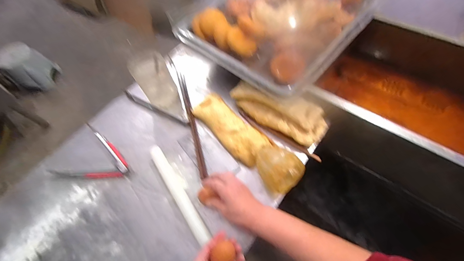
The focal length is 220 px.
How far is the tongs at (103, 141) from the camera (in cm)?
60.9
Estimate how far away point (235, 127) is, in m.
0.582
